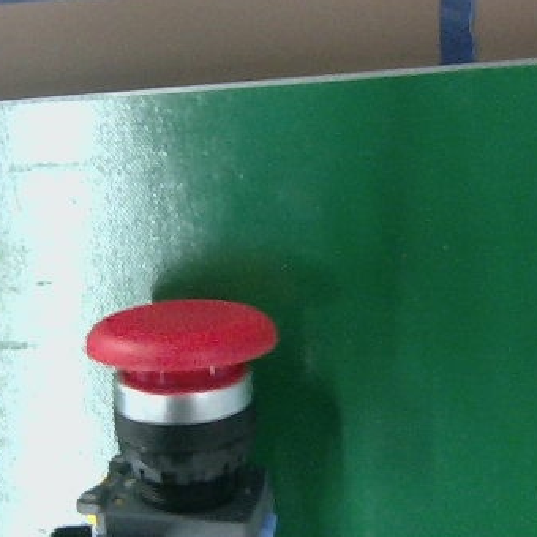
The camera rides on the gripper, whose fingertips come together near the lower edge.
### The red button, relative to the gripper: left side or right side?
Left

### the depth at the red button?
145mm

